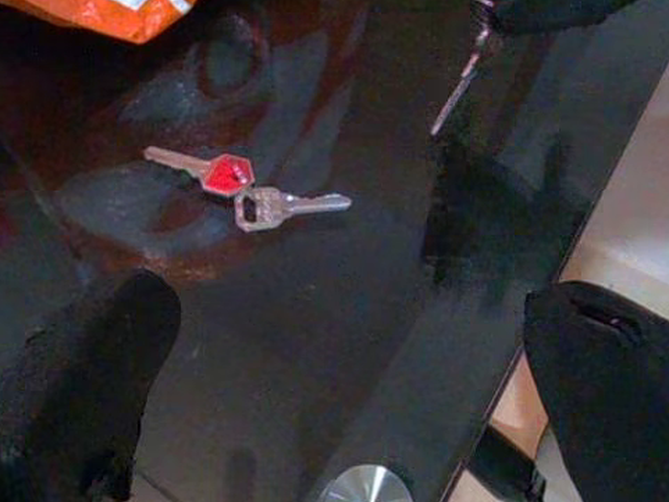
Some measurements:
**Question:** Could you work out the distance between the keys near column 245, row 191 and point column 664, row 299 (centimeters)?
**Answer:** 79.3 cm

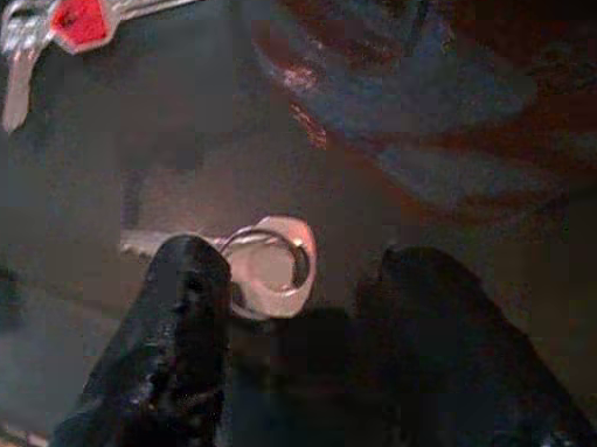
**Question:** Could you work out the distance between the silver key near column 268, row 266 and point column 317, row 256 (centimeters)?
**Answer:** 1.2 cm

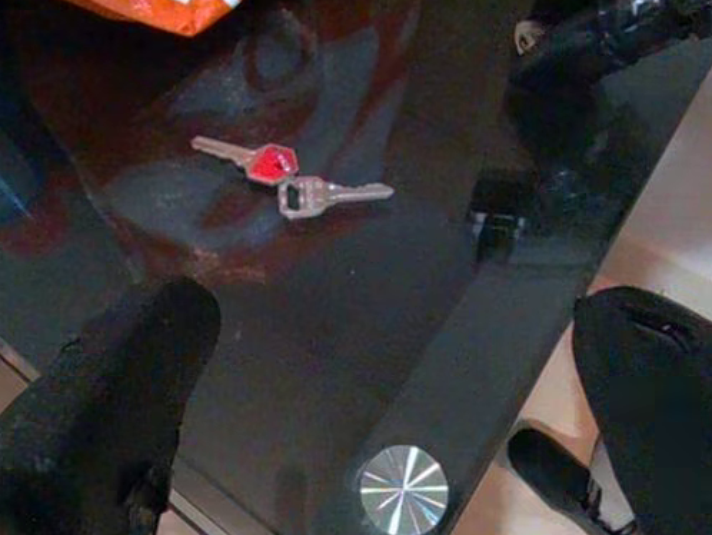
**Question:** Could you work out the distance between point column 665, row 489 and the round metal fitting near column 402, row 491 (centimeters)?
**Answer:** 13.0 cm

